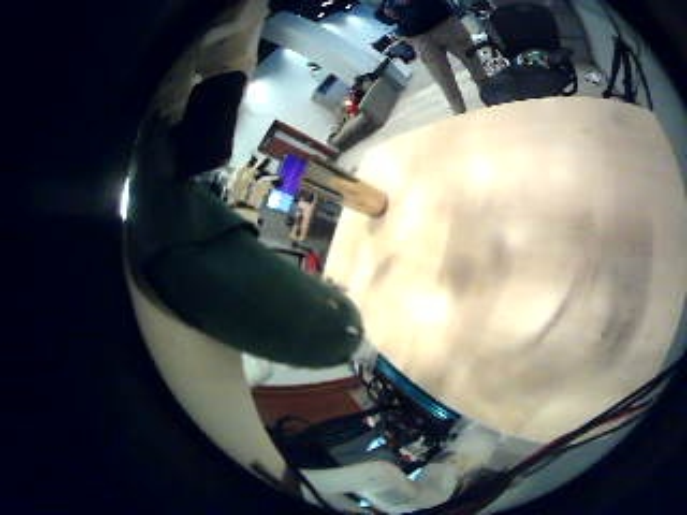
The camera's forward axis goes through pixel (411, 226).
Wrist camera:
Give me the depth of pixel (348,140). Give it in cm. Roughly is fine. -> about 342 cm
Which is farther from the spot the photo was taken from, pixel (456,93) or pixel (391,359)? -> pixel (456,93)
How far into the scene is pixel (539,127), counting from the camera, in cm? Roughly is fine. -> about 27 cm
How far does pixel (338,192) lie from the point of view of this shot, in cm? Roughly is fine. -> about 42 cm
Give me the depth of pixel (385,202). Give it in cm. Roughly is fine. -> about 53 cm
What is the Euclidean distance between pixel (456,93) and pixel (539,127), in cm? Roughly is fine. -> about 102 cm
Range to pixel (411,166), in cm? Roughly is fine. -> about 53 cm
